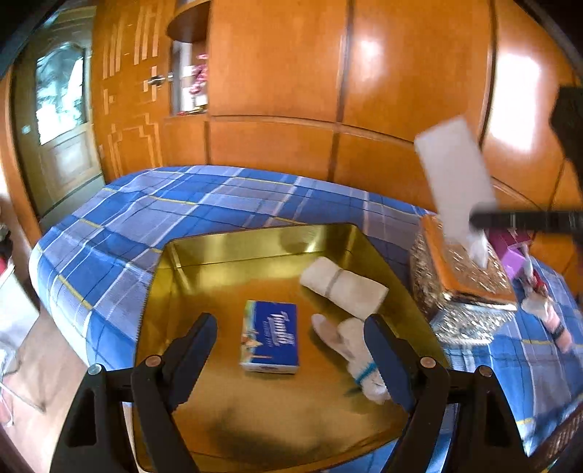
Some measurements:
Query: Camera-to-spot at (242, 436) range, in cm?
Result: The depth is 14.9 cm.
Query: Which would the camera see as farther away: the spot at (296, 337) or the spot at (257, 277)?
Result: The spot at (257, 277) sits farther back.
Query: Find the distance between the spot at (254, 74) and the camera. Use cm.
Result: Looks like 44.3 cm.
Query: Depth to the spot at (353, 416), please. Use cm.
Result: I'd estimate 16.8 cm.
Query: Out of the spot at (275, 252) and the spot at (322, 444), which one is the farther away?
Result: The spot at (275, 252).
Query: Compute the norm of the vector from the spot at (275, 252) to the spot at (242, 436). Use cm.
Result: roughly 24.6 cm
